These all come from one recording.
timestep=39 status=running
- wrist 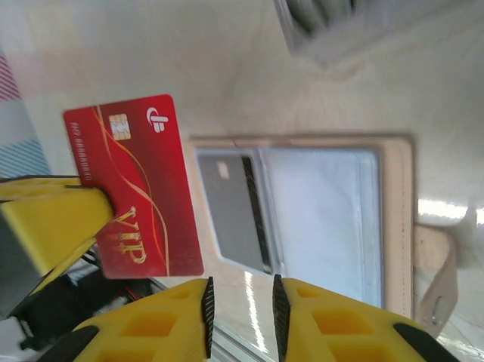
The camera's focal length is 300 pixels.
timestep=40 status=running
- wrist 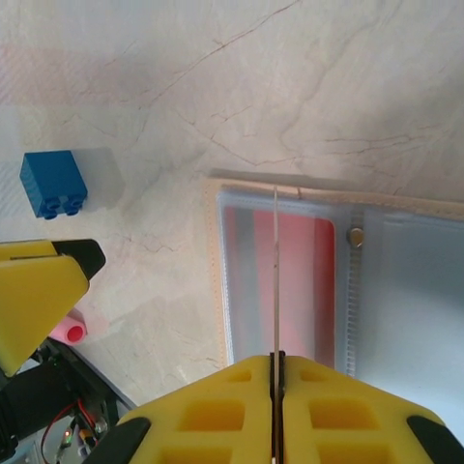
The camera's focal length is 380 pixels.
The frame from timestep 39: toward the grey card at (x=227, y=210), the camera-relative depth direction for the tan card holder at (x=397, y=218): farther
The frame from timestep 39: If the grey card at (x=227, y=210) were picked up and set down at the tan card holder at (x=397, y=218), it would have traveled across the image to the right.
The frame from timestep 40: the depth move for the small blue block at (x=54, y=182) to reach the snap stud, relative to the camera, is closer
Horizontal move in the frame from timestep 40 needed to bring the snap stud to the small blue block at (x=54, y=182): left.
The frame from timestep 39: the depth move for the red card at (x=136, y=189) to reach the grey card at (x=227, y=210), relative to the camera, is farther
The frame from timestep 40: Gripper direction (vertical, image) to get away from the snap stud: down.
